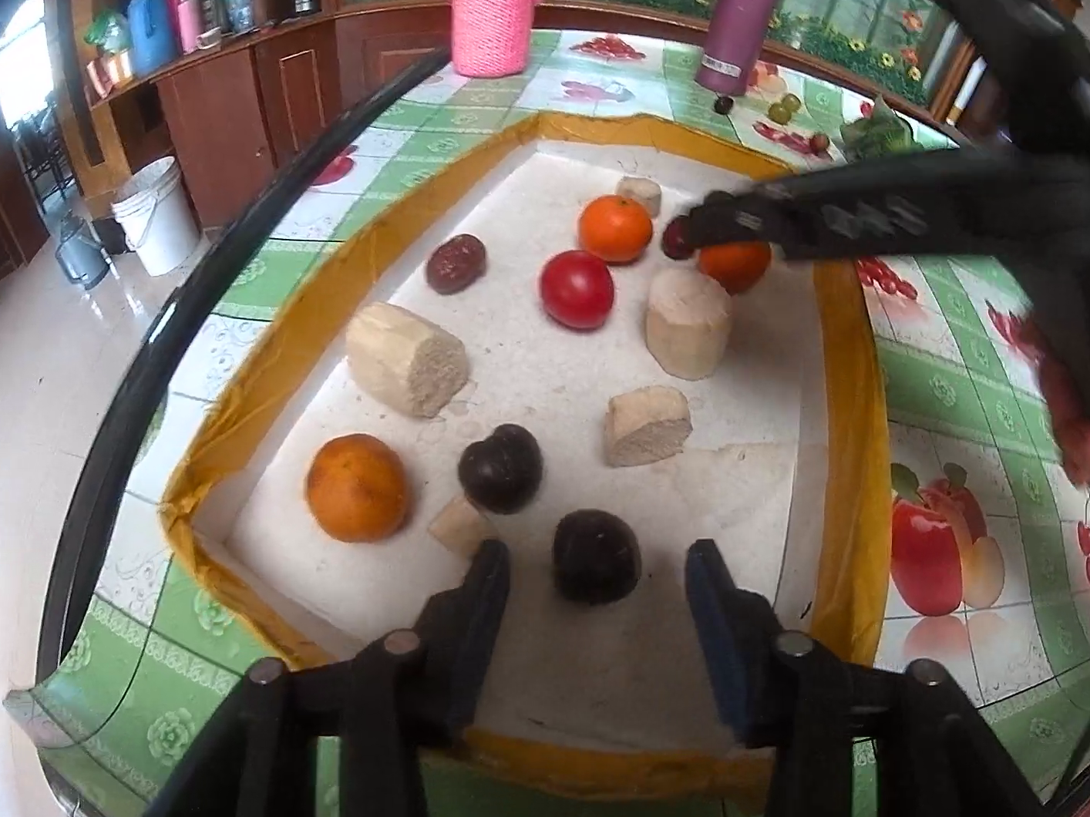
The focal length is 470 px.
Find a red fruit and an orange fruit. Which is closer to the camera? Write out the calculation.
Red fruit: at (573, 282), depth: about 17.4 cm
Orange fruit: at (355, 477), depth: about 11.5 cm
Compare the depths: 11.5 < 17.4
Answer: orange fruit
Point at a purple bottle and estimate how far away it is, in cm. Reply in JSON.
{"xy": [728, 66], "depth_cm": 39.4}
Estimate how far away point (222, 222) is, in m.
1.12
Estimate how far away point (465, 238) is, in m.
0.19
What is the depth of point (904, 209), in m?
0.07
